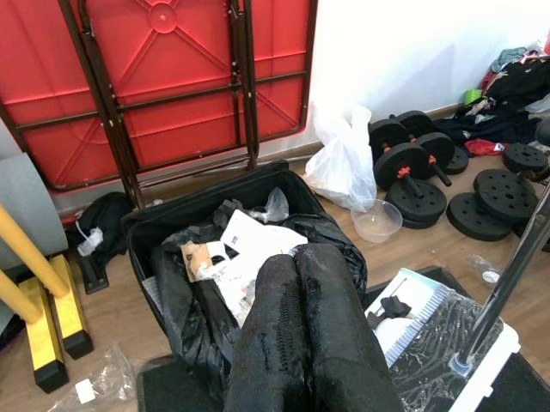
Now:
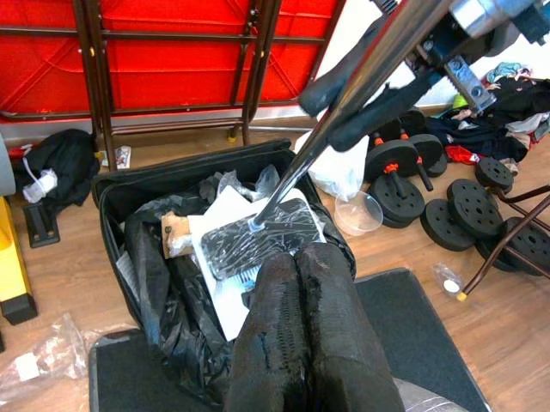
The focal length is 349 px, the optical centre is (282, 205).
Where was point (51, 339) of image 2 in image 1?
[104, 367]
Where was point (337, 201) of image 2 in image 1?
[353, 213]
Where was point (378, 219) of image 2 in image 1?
[398, 222]
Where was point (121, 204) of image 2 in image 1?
[147, 240]
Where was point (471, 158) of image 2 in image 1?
[495, 148]
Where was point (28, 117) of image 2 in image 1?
[75, 186]
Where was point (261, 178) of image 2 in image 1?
[270, 201]
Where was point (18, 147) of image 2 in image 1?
[73, 214]
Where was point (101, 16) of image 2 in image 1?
[115, 95]
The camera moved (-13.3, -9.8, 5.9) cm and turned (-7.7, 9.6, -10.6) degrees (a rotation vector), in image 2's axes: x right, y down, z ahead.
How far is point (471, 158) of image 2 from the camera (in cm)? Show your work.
Match in image 1: (495, 148)
Lens distortion: small
With the camera's turn undone = (495, 148) rotated by (7.7, -9.6, 10.6) degrees = (436, 139)
Shift in x = 436 - 471 = -35 px
Pixels from centre = 436 - 282 = 154 px
Depth = (focal length × move right - pixels from centre × move ahead) / shift = (349 × (-13.3) - 154 × 5.9) / (-35) = (-4641.7 - 908.6) / (-35) = -5550.3 / (-35) = 158.6 cm
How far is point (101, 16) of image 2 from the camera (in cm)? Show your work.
Match in image 1: (115, 95)
Lens distortion: small
With the camera's turn undone = (115, 95) rotated by (7.7, -9.6, 10.6) degrees = (55, -14)
Shift in x = 55 - 101 = -46 px
Pixels from centre = 55 - 282 = -227 px
Depth = (focal length × move right - pixels from centre × move ahead) / shift = (349 × (-13.3) - (-227) × 5.9) / (-46) = (-4641.7 - (-1339.3)) / (-46) = -3302.4 / (-46) = 71.8 cm
